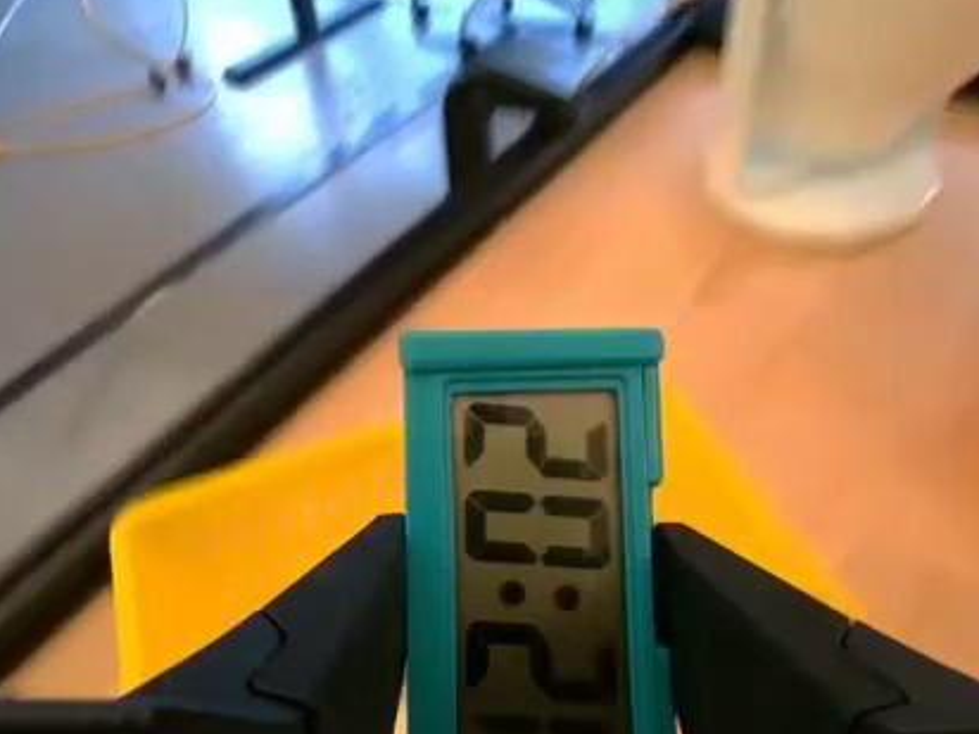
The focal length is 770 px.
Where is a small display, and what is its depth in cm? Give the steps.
Location: (535, 438)
Edges: (457, 578), (623, 573)
Apparent size = √((623 - 457)² + (578 - 573)²) = 166 px
Actual size ≈ 2.0 cm
Depth = focal length × actual size / apparent size = 770 × 2.0 / 166 = 9.3 cm
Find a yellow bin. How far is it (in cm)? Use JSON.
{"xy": [219, 540], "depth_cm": 21.0}
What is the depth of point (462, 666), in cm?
9.3
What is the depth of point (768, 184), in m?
0.36
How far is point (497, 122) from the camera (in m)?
0.43
